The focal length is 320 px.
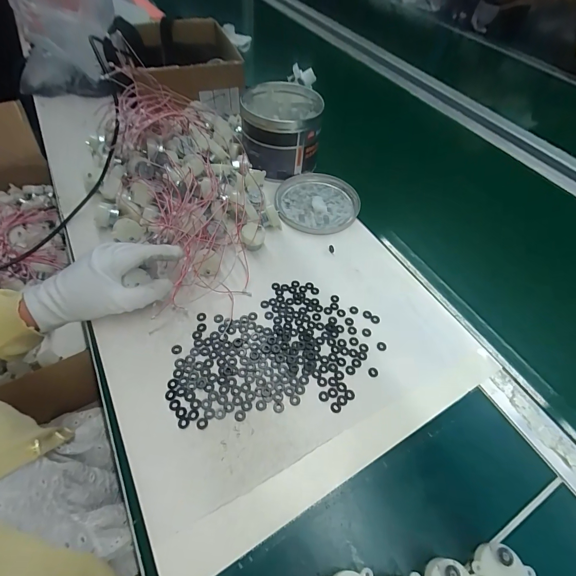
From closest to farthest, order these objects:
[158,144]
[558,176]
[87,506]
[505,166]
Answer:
[87,506] < [158,144] < [558,176] < [505,166]

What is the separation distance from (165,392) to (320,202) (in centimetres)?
34.7

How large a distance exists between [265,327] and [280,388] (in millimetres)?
72

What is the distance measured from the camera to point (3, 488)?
0.711ft

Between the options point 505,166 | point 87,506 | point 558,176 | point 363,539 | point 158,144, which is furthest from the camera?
point 505,166

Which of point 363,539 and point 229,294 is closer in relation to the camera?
point 363,539

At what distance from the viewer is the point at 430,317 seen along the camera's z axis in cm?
39.3

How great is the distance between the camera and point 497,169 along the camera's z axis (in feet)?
2.35

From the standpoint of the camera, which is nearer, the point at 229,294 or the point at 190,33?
the point at 229,294

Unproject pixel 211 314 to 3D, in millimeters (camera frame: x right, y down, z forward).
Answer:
(-89, 31, 374)

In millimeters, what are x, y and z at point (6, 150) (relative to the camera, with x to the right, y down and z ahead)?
(-519, -254, 590)

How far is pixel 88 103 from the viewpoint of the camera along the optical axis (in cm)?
62.3

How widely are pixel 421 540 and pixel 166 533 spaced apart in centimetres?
20.8

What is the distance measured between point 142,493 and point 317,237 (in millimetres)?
351

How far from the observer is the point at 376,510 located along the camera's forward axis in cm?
27.4

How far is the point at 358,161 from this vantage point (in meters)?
1.29

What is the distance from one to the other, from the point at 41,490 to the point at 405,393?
0.33 meters

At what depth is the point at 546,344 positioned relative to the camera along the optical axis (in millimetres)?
772

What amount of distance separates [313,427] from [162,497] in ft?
0.47

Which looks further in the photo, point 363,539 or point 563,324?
point 563,324

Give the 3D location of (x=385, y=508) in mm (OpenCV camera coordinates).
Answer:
(84, 190, 275)

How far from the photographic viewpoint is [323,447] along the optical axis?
0.30 metres

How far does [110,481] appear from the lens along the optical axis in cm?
34.5
